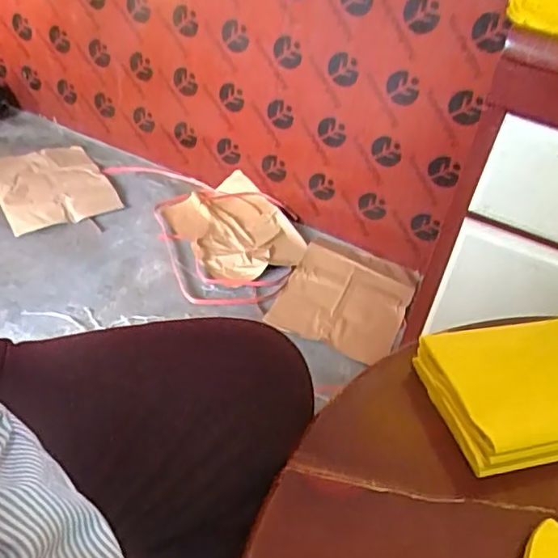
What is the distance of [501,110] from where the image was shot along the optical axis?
0.651m

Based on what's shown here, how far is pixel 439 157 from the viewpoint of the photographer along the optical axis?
1.288 m

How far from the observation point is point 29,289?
1313mm

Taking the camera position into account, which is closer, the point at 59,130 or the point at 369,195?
the point at 369,195

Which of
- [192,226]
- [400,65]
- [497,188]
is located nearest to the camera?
[497,188]

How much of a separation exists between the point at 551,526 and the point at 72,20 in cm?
159.6

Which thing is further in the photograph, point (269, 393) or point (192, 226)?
point (192, 226)

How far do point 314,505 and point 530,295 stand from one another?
0.462m

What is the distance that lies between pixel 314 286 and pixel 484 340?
2.805 ft

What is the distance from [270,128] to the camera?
146.4cm

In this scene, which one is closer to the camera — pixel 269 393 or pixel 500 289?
pixel 269 393

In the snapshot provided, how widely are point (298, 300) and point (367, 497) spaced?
0.913m

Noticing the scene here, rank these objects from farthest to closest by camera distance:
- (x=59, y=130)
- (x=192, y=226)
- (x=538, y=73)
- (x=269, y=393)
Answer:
(x=59, y=130), (x=192, y=226), (x=538, y=73), (x=269, y=393)

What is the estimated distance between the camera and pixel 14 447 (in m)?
0.277

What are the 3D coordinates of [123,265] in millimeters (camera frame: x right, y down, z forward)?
(-353, -30, 1343)

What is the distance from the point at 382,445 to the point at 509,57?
40.7 centimetres

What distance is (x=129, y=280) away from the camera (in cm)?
131.1

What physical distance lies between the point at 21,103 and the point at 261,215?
867 millimetres

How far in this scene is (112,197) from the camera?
1540 millimetres

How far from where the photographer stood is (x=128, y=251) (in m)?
1.397

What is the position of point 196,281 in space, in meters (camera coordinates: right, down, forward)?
(-0.190, 0.007, 1.371)

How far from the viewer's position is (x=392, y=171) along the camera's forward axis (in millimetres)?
1344

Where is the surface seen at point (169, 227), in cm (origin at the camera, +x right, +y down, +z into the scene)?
(-27.8, -13.0, 150.1)
